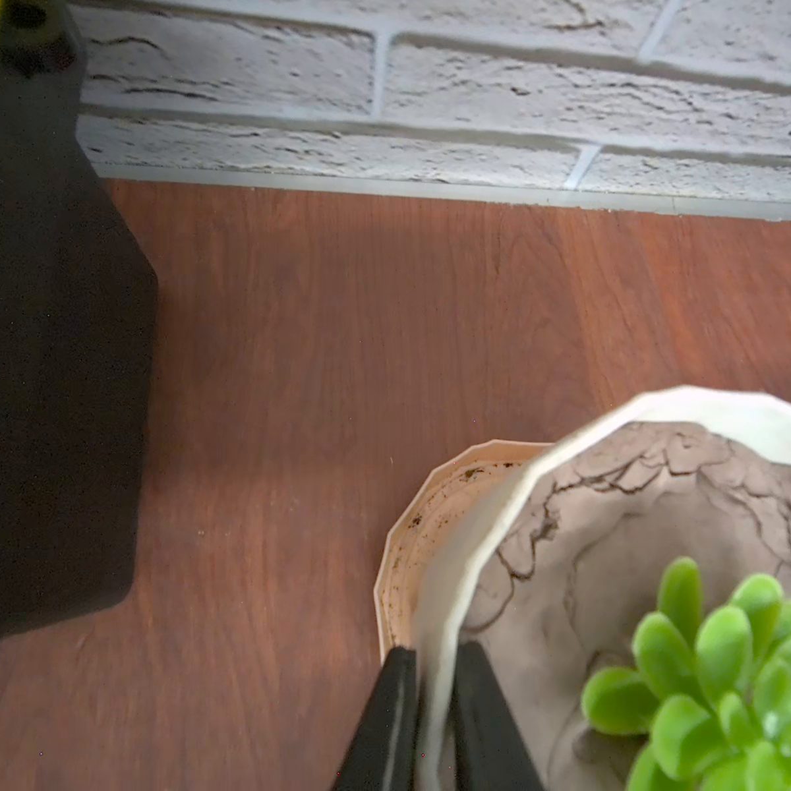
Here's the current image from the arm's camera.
by how far is the succulent above or below the gripper axis in the wrist cam image
Answer in a sentence.
Offset is 0.01 m down.
what's the side-to-side gap from the fingers to the succulent
Answer in a sentence.
I'd say 0.07 m right.
